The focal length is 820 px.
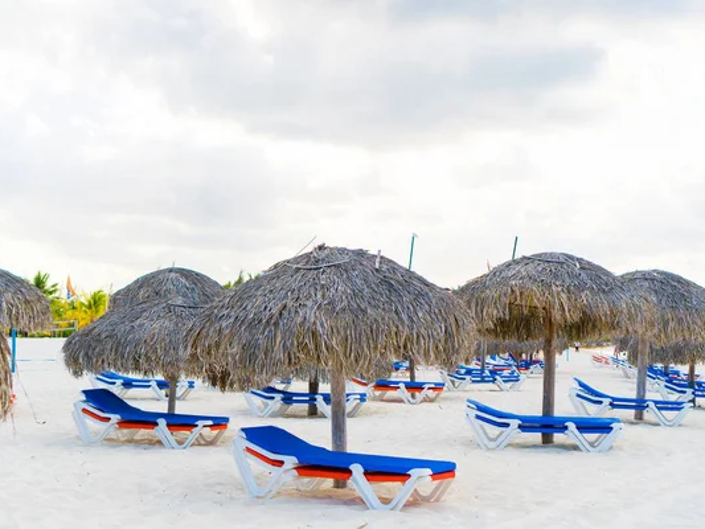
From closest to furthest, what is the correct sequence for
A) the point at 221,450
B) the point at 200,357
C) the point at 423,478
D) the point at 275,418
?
the point at 423,478 < the point at 200,357 < the point at 221,450 < the point at 275,418

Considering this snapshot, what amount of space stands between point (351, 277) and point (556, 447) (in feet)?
14.8

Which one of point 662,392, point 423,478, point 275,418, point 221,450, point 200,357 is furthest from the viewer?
point 662,392

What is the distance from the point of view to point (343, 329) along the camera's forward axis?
6.40m

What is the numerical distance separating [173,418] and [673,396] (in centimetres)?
1423

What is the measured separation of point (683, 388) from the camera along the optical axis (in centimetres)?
1640

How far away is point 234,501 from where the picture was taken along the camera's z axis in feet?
21.3

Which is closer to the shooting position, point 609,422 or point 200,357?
point 200,357

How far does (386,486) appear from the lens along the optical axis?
284 inches

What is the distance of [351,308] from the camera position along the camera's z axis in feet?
21.3

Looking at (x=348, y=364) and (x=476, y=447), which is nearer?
(x=348, y=364)

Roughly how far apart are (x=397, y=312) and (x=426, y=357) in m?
0.47

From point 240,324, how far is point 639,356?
28.9 ft

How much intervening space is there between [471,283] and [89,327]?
4949mm

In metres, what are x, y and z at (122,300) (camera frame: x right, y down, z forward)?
(-3.79, 0.60, 13.48)

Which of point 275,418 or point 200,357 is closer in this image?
point 200,357

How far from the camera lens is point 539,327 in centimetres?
1140

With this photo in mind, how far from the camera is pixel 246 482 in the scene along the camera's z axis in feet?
21.4

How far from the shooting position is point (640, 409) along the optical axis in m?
12.5

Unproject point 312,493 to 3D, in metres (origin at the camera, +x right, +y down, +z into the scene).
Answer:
(-0.33, 1.91, 6.79)

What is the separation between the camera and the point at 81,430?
967 cm

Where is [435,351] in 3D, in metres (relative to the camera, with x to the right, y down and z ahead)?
(0.70, 0.72, 6.83)

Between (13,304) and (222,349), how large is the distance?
307 inches
